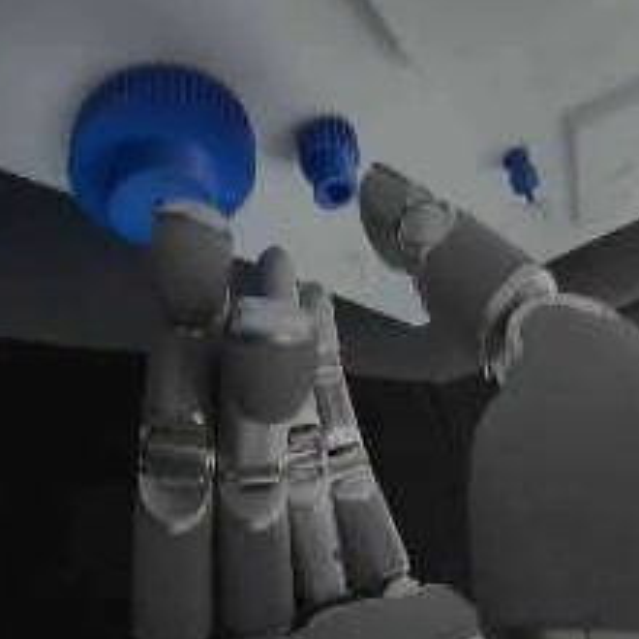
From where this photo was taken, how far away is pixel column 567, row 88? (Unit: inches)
roughly 5.0 inches
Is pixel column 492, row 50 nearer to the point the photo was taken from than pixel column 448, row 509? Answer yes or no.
yes
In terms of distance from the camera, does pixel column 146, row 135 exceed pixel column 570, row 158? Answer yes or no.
no
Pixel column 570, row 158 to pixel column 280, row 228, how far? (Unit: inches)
roughly 5.8 inches
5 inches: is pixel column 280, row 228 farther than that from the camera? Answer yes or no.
yes
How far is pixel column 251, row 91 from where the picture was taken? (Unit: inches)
roughly 4.6 inches
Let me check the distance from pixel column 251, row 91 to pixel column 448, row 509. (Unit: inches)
roughly 57.4 inches
